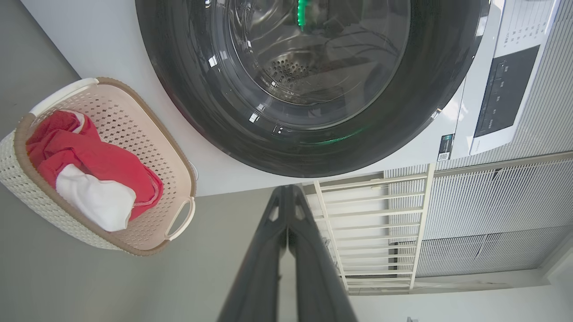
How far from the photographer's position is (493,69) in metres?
0.331

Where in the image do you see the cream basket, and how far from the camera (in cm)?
[147, 147], 46.0 cm

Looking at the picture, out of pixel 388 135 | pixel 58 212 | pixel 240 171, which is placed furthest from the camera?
pixel 240 171

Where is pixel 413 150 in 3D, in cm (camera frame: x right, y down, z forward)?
(24.9, -1.4, 42.9)

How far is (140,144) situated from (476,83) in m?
0.630

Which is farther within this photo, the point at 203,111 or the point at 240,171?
the point at 240,171

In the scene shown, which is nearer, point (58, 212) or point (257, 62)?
point (58, 212)

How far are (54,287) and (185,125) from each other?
34.4 centimetres

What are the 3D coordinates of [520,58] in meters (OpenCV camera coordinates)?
(0.363, -0.155, 0.322)

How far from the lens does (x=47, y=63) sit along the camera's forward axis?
370mm

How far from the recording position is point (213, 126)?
39.1 cm

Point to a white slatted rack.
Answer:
(371, 223)

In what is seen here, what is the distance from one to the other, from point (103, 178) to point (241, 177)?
26.1 centimetres

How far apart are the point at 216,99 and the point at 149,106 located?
157 millimetres

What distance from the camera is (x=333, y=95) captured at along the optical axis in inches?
16.00

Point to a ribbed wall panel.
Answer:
[515, 201]

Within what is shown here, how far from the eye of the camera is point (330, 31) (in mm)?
355

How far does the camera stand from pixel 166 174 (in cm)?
49.1

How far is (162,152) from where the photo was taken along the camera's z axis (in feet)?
1.536

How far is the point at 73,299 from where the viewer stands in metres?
0.355
